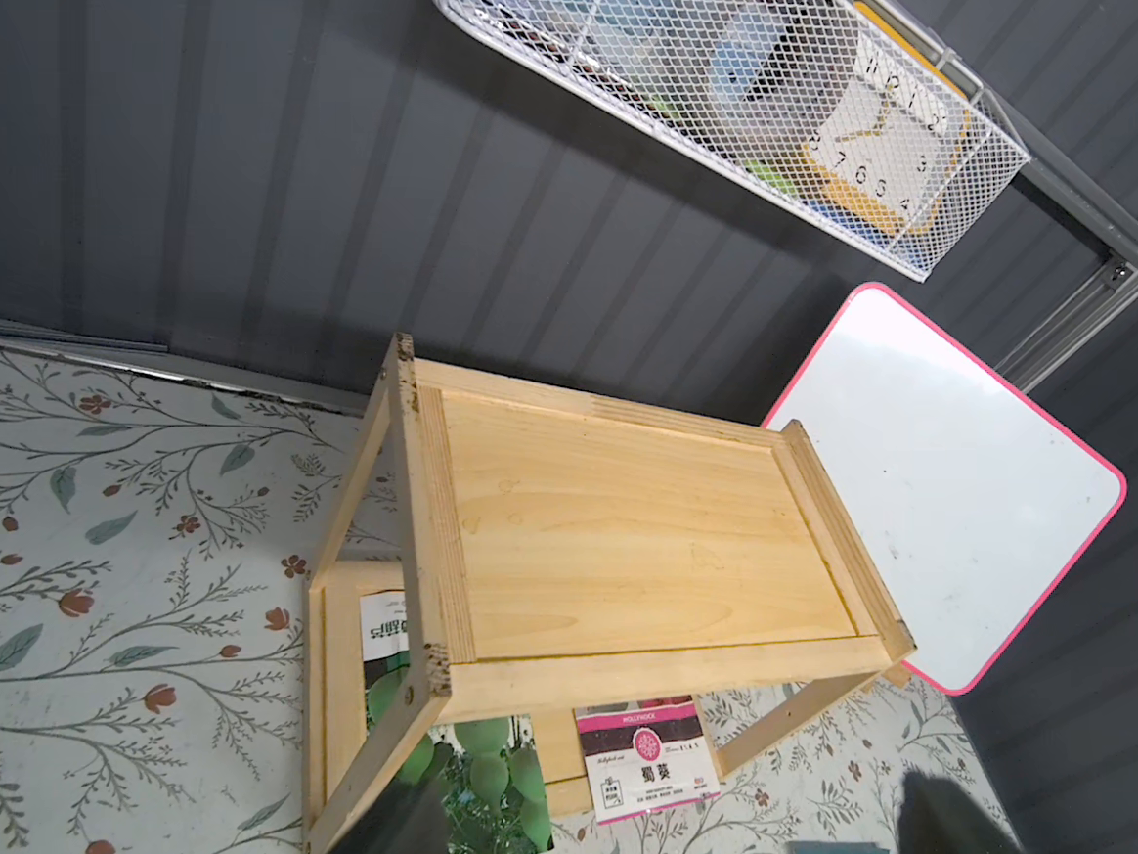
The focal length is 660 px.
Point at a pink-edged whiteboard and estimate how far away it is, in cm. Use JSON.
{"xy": [980, 495], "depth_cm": 65.8}
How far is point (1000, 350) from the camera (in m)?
0.836
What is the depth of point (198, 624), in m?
0.416
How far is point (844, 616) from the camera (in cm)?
42.3
